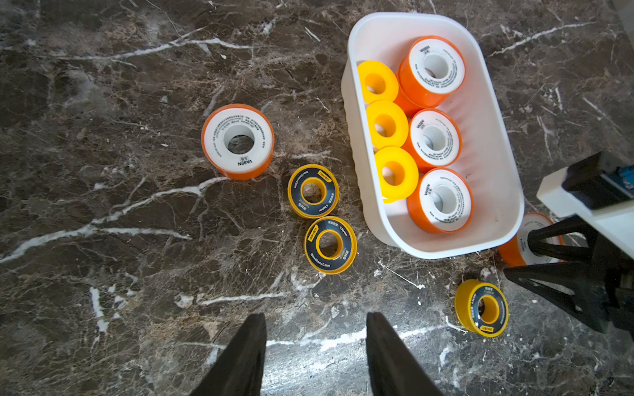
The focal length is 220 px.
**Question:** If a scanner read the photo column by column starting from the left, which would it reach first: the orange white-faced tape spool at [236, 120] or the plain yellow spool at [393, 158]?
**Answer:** the orange white-faced tape spool

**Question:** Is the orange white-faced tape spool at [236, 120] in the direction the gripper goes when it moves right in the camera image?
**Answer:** no

